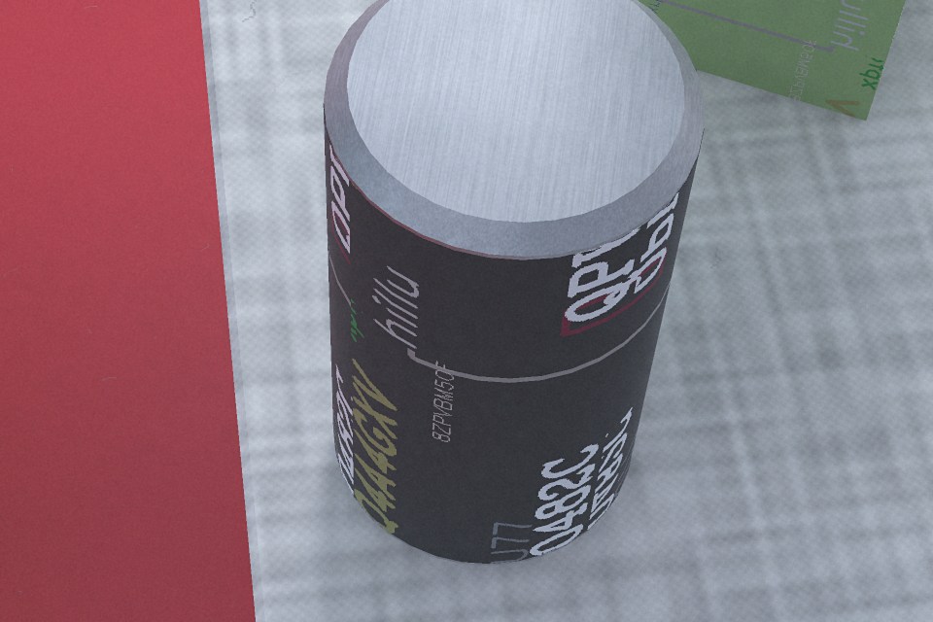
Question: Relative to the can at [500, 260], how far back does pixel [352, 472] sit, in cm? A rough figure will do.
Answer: 9

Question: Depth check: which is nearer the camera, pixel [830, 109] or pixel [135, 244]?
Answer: pixel [830, 109]

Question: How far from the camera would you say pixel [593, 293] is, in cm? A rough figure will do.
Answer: 34

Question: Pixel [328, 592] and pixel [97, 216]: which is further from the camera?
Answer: pixel [97, 216]

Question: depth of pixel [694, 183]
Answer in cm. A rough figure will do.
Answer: 49

